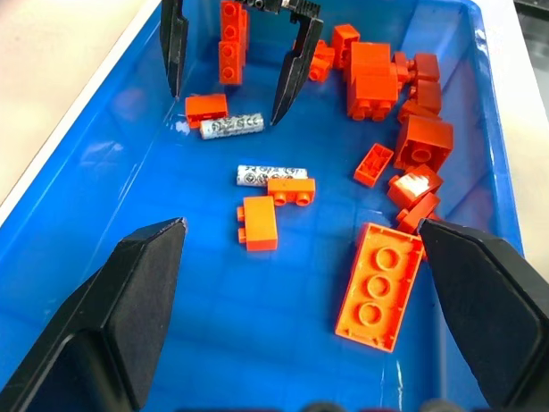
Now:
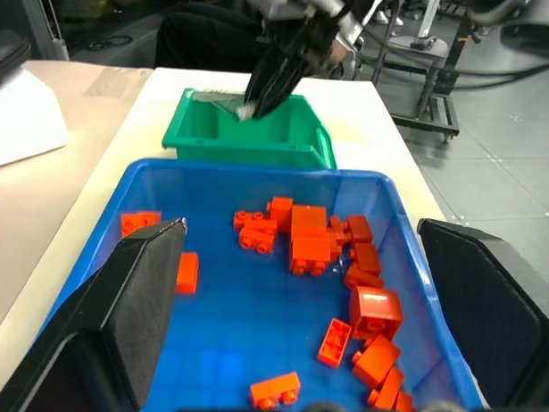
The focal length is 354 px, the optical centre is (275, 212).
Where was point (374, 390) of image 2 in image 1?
[405, 209]
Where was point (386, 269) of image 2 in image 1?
[446, 105]
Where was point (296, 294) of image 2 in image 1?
[343, 122]
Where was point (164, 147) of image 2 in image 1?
out of view
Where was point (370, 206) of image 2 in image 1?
[445, 42]
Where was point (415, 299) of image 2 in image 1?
[472, 126]
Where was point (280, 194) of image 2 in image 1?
[344, 19]
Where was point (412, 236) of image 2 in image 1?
[487, 64]
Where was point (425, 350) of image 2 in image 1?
[469, 174]
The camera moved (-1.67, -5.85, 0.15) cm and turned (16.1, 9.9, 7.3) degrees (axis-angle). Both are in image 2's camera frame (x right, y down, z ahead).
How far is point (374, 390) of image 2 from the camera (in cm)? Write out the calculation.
In image 1: (405, 209)
Lens distortion: small
Corrected for the turn = (405, 209) rotated by (-16.1, -9.9, -7.3) degrees = (347, 296)
Disparity in y = 296 − 390 = -94 px
Pixels from centre = 296 − 212 = 84 px
Depth = (focal length × move down − pixels from centre × move ahead) / disparity = (354 × (-5.85) − 84 × 0.15) / (-94) = (-2070.9 − 12.6) / (-94) = -2083.5 / (-94) = 22.2 cm
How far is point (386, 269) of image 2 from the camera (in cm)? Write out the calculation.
In image 1: (446, 105)
Lens distortion: small
Corrected for the turn = (446, 105) rotated by (-16.1, -9.9, -7.3) degrees = (362, 196)
Disparity in y = 196 − 269 = -73 px
Pixels from centre = 196 − 212 = -16 px
Depth = (focal length × move down − pixels from centre × move ahead) / disparity = (354 × (-5.85) − (-16) × 0.15) / (-73) = (-2070.9 − (-2.4)) / (-73) = -2068.5 / (-73) = 28.3 cm
